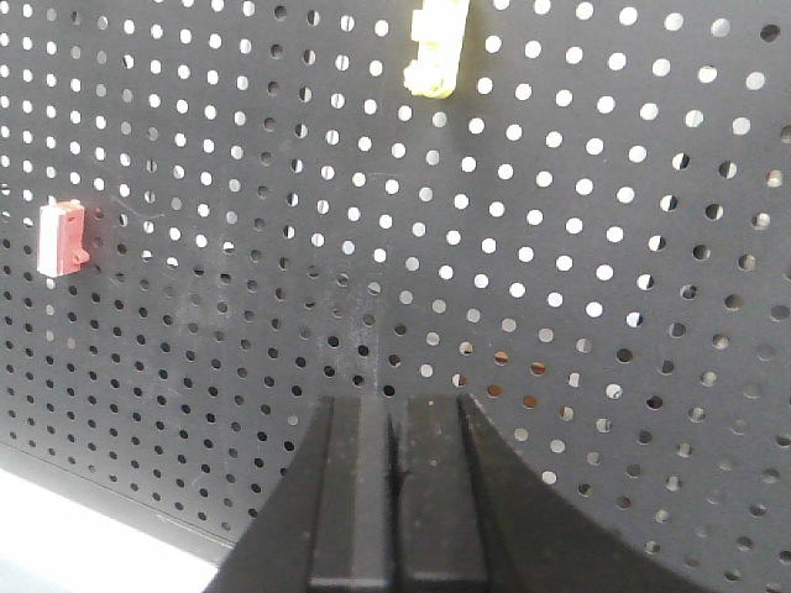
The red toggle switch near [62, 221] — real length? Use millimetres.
Roughly 40 mm at its longest.
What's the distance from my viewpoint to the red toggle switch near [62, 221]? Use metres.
0.323 m.
